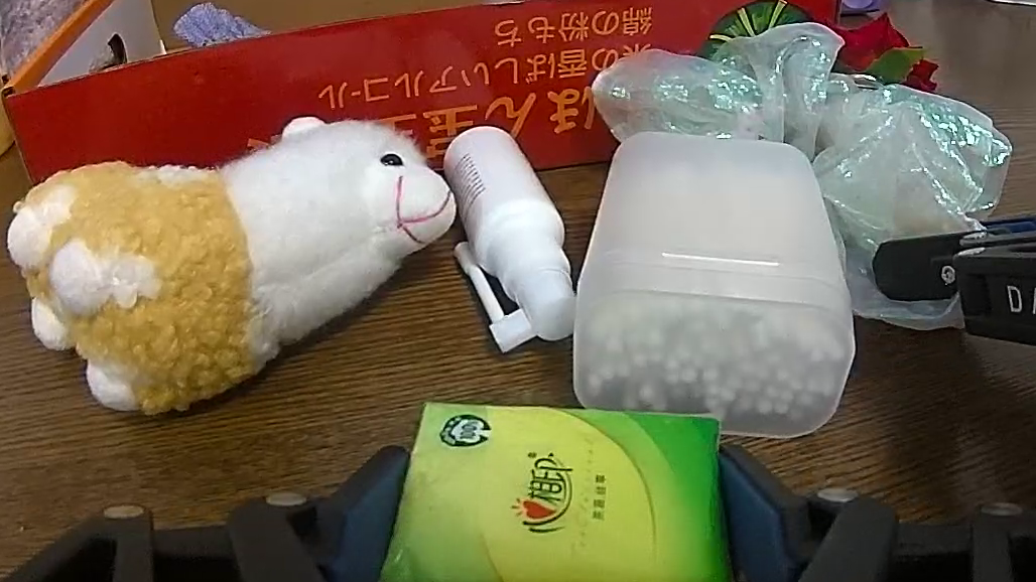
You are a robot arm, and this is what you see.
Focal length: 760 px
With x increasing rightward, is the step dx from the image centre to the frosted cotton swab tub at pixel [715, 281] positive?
yes

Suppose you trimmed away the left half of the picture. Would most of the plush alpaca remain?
no

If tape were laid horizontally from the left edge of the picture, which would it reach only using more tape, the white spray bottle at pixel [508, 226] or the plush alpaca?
the white spray bottle

